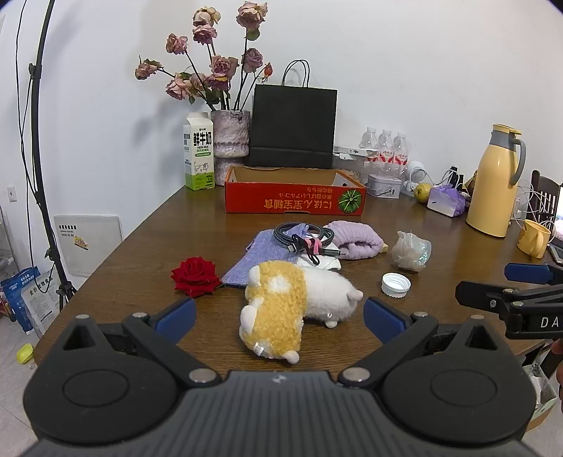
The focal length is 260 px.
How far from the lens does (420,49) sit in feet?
2.356

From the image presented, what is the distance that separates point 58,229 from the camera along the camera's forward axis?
0.937 m

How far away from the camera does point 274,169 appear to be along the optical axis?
2.526 feet

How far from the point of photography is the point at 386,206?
0.719 meters

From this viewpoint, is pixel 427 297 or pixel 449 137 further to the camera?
pixel 449 137

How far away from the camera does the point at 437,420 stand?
38 millimetres

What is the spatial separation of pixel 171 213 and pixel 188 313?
0.494 meters

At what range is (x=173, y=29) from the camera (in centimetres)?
66.8

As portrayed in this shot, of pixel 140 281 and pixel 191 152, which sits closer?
pixel 140 281

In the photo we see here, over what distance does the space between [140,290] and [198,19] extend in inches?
26.43

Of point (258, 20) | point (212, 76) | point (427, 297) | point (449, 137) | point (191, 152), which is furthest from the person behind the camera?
point (449, 137)

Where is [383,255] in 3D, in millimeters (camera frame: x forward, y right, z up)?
(433, 179, -37)

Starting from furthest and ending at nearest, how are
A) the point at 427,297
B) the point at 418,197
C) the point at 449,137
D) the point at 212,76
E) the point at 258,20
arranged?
1. the point at 449,137
2. the point at 418,197
3. the point at 212,76
4. the point at 258,20
5. the point at 427,297

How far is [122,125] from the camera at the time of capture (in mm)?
801

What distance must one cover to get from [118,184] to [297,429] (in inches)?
43.19

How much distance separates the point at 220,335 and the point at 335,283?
0.132 m

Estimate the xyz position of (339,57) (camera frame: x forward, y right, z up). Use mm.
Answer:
(748, 203, 615)

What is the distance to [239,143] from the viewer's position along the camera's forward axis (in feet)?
2.475

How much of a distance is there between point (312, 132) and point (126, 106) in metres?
0.694

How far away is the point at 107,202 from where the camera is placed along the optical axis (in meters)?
0.918

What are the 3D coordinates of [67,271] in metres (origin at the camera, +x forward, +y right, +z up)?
(1.034, -1.116, -0.195)

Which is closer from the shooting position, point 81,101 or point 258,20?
point 258,20

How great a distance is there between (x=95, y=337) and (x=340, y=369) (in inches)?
8.40
